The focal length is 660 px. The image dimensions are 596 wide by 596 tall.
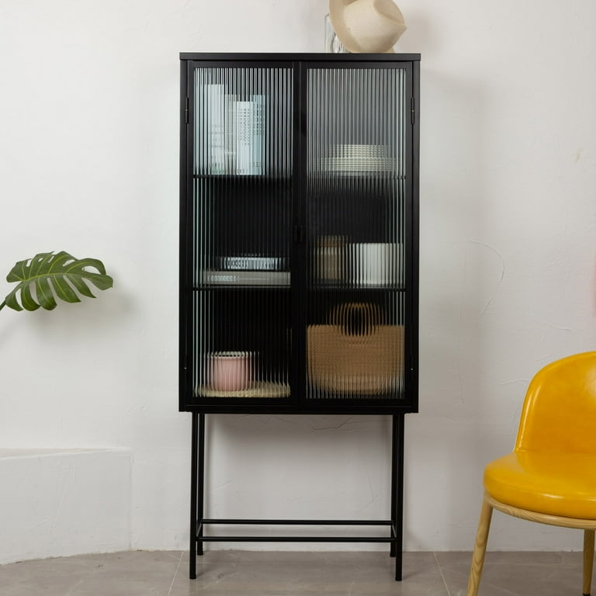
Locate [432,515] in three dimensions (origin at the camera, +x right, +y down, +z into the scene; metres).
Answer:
(0.54, 0.87, 2.64)

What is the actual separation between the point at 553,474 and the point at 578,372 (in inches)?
17.1

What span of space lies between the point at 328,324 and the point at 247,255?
368mm

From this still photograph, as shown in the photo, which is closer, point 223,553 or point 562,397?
point 562,397

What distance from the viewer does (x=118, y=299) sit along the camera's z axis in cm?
261

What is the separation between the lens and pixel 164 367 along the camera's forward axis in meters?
2.62

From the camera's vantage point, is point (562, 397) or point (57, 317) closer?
point (562, 397)

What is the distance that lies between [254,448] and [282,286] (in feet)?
2.42

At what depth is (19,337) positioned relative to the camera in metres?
2.60

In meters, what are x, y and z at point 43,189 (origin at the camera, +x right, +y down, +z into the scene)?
(-1.00, -0.42, 2.59)

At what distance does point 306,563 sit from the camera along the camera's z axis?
2512 millimetres

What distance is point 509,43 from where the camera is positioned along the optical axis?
8.47ft

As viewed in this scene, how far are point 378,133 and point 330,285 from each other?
1.78 feet

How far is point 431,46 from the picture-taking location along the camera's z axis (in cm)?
259

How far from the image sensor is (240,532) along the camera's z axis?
2623 mm

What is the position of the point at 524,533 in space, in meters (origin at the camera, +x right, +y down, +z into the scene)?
(0.90, 0.94, 2.64)

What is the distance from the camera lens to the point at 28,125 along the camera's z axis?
2574 millimetres

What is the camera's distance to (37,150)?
8.46ft

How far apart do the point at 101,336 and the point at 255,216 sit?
2.73ft

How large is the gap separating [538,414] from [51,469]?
1.78 meters
